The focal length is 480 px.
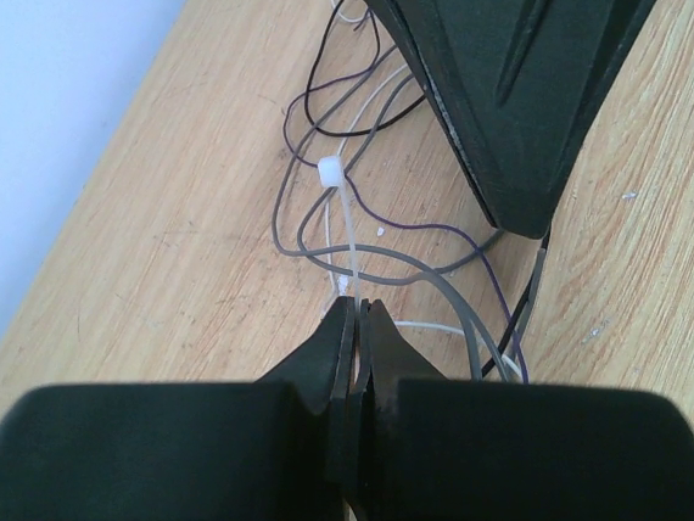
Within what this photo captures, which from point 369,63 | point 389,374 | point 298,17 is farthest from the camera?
point 298,17

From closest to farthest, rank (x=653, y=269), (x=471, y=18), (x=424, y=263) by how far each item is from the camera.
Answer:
(x=471, y=18) < (x=653, y=269) < (x=424, y=263)

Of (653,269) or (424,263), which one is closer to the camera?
(653,269)

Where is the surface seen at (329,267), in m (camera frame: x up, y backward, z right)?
(-0.004, -0.276, -0.010)

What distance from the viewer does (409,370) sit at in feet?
0.28

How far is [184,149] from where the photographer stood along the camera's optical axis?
454 millimetres

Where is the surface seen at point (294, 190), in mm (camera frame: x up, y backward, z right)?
(48, -327, -36)

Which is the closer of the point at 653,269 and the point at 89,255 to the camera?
the point at 653,269

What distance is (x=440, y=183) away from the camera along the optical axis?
0.25 meters

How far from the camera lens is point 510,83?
11.2 centimetres

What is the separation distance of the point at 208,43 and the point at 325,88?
0.24 metres

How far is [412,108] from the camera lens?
0.28 metres

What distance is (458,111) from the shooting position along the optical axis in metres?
0.12

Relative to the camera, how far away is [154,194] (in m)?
0.46

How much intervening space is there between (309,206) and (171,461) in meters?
0.28

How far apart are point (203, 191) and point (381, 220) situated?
20.0 centimetres

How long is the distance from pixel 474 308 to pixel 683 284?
8.0 centimetres

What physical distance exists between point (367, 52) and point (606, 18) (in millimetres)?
250

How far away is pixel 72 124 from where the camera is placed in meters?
0.58

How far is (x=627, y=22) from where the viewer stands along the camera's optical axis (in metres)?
0.10

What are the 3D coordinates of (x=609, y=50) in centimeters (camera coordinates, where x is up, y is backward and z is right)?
(4.9, -10.8, 6.1)

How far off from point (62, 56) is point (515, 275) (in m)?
0.59

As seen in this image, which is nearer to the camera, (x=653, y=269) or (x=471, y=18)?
(x=471, y=18)
